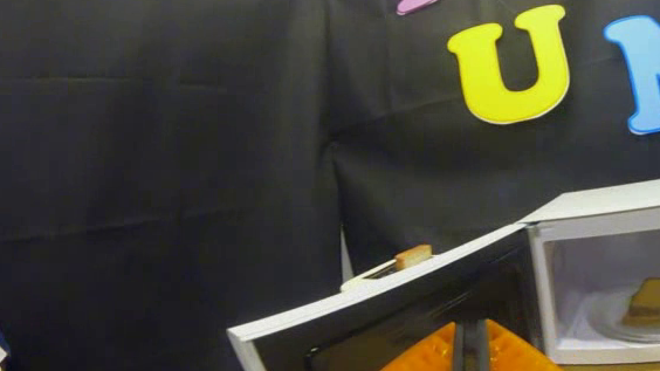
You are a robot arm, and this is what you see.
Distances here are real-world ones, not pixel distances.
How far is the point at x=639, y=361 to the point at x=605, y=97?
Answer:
24.5 in
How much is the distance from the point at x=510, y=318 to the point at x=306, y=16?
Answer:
49.3 in
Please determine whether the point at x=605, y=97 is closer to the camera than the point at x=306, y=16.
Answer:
Yes
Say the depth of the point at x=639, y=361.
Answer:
12.3 in
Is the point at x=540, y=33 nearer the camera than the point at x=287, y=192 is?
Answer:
Yes
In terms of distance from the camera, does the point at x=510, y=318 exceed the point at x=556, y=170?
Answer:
No
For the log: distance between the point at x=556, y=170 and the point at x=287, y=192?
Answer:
29.0 in
